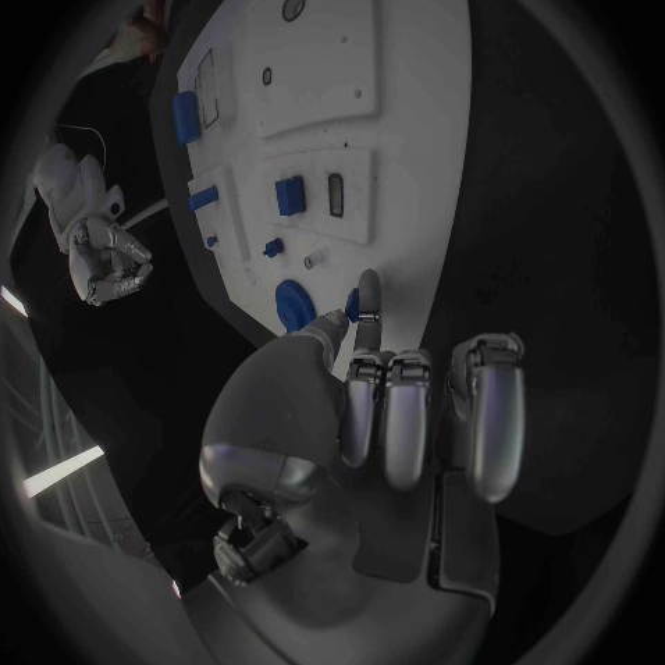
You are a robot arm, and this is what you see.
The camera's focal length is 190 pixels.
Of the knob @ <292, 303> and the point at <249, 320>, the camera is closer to the knob @ <292, 303>.
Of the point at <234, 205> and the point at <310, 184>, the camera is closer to the point at <310, 184>.
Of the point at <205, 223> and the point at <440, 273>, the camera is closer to the point at <440, 273>.
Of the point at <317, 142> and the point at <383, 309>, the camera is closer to the point at <317, 142>.
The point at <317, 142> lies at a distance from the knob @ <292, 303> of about 13 cm.
